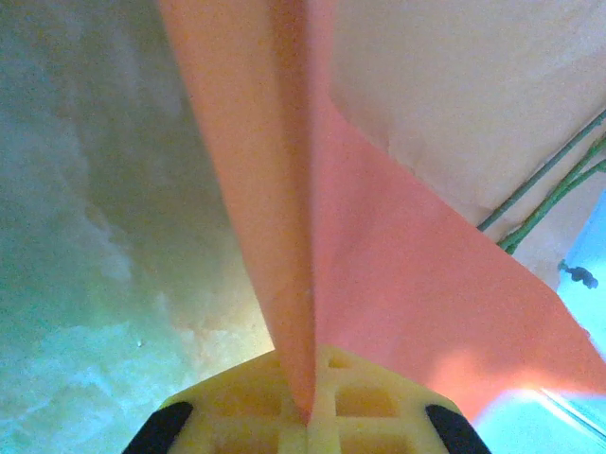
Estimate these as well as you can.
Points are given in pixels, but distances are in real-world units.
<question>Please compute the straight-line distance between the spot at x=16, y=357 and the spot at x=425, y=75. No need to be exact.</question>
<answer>Taking depth into account, the spot at x=16, y=357 and the spot at x=425, y=75 are 0.12m apart.</answer>
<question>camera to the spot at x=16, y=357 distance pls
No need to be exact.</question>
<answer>The camera sees the spot at x=16, y=357 at a depth of 0.07m.</answer>
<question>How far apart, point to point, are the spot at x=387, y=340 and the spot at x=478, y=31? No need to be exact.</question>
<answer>The estimated distance from the spot at x=478, y=31 to the spot at x=387, y=340 is 0.13m.</answer>
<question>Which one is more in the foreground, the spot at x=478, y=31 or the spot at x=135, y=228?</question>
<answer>Looking at the spot at x=478, y=31 and the spot at x=135, y=228, what sits nearer the lens is the spot at x=135, y=228.</answer>
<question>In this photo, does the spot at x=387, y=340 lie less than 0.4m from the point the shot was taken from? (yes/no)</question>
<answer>yes</answer>
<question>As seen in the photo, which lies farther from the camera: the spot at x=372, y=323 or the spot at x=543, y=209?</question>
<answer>Between the spot at x=372, y=323 and the spot at x=543, y=209, the object deeper in the scene is the spot at x=543, y=209.</answer>
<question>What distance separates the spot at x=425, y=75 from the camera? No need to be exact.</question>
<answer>From where the picture was taken, the spot at x=425, y=75 is about 0.11m away.</answer>
